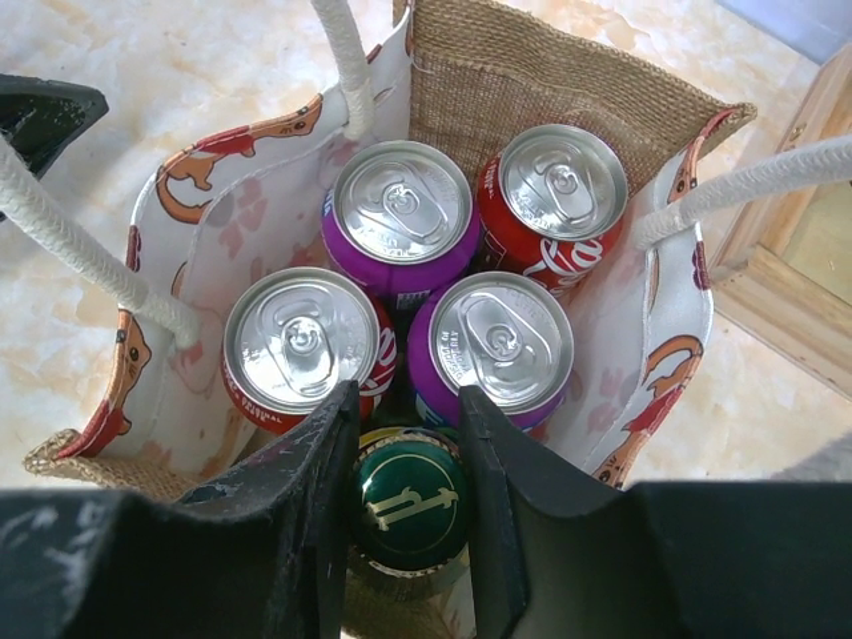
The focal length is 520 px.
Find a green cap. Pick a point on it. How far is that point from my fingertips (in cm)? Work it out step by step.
Where the fingertips would meet: pixel (412, 394), depth ~ 14.9 cm
Green cap: pixel (409, 498), depth ~ 10.5 cm
Ahead = object depth - fingertip depth = 10.5 - 14.9 = -4.4 cm
Right of the fingertips ~ 0.0 cm
Down from the fingertips ~ 1.5 cm
Total distance = sqrt(ahead**2 + right**2 + down**2) = sqrt((-4.4)**2 + 0.0**2 + 1.5**2) = 4.6 cm
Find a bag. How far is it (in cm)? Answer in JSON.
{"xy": [226, 216], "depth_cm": 19.1}
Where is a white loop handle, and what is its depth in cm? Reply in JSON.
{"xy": [820, 163], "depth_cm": 11.6}
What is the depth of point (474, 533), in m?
0.12
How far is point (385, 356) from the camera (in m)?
0.18
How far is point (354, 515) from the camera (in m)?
0.11
